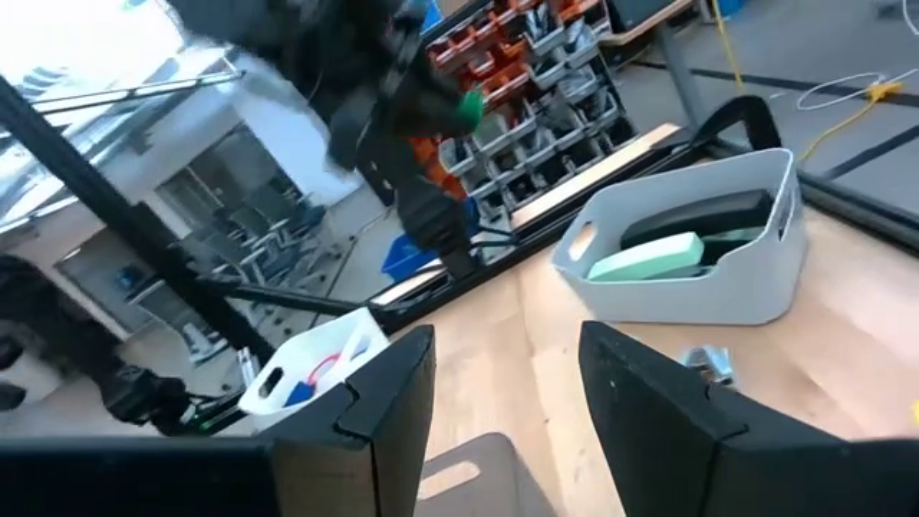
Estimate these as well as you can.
The separation between the fingertips and the grey bin @ x=741, y=295 measures 316 millimeters.
